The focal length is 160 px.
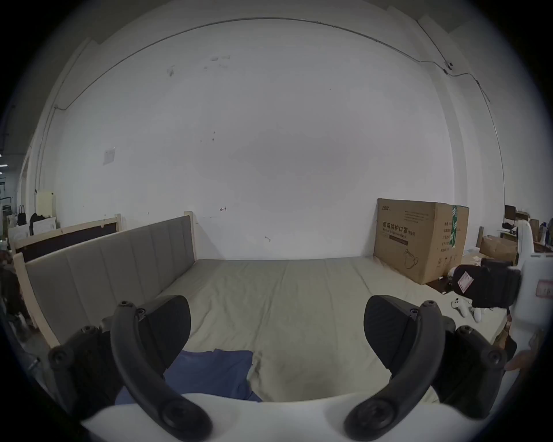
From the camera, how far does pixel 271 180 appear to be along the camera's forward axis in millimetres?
1146

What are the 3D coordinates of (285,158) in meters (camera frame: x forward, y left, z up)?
(1.125, -0.066, 0.455)

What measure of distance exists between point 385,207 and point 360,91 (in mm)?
1063

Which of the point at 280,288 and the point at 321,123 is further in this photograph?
the point at 321,123

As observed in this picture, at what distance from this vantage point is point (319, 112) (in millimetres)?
1072

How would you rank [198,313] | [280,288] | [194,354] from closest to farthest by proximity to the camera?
[194,354]
[198,313]
[280,288]

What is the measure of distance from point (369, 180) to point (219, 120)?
1.28 m

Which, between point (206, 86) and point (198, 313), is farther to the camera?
point (206, 86)

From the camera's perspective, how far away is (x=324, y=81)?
1.02m

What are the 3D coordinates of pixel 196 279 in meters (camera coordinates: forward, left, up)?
(0.851, 0.471, -0.339)

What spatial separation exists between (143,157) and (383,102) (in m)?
2.26

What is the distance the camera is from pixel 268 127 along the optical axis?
1084 mm

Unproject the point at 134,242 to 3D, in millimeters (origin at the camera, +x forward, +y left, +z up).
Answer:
(526, 608, -87)

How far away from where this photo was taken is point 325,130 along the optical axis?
1096 mm

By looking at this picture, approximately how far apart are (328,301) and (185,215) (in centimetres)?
111.4

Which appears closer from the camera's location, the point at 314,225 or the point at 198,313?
the point at 198,313

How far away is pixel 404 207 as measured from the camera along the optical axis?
2.932 feet

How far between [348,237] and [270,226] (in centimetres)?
63.1

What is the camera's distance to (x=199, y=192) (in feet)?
3.73

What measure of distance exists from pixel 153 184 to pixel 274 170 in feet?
3.35

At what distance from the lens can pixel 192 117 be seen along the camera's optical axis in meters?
1.04

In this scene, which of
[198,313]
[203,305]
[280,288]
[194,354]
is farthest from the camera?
[280,288]

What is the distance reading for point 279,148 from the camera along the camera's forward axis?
3.647 feet
